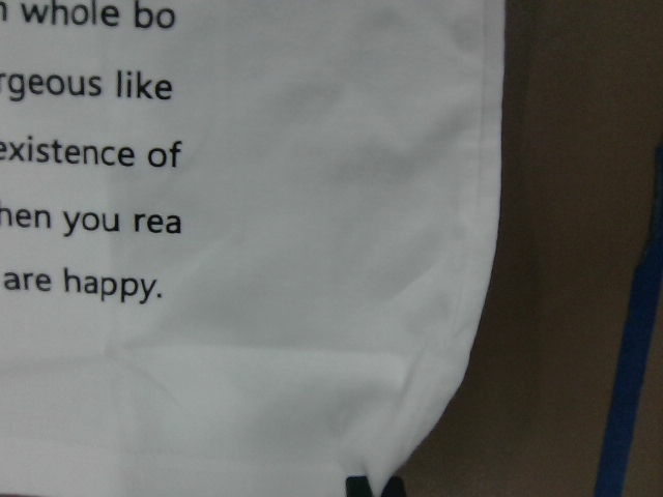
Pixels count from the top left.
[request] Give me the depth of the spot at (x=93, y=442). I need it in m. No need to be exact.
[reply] 0.18 meters.
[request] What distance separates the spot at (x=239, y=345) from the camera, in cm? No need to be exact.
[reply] 17 centimeters.
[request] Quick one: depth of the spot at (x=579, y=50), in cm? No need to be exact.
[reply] 16 centimeters.
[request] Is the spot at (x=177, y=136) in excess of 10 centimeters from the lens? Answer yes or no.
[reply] Yes.
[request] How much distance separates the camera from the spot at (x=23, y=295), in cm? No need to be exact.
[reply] 17 centimeters.
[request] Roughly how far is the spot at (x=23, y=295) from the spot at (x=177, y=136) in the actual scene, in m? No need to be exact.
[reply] 0.08 meters.
